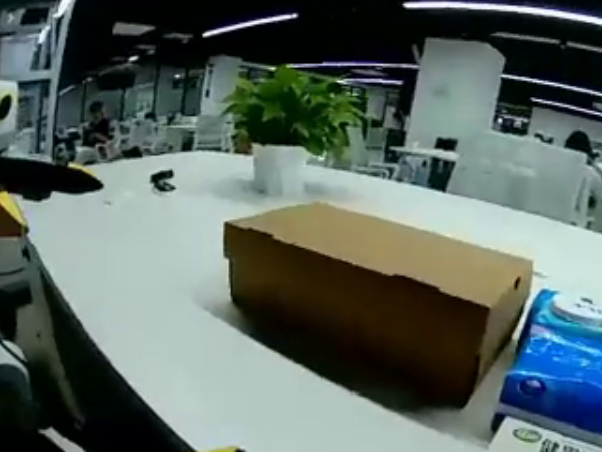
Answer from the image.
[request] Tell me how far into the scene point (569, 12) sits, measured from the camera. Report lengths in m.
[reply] 2.959 m
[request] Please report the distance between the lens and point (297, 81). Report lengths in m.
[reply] 0.964 m
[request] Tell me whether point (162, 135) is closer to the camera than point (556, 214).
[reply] no
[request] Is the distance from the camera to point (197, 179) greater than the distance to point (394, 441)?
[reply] yes
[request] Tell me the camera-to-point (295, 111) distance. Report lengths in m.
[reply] 0.972 m
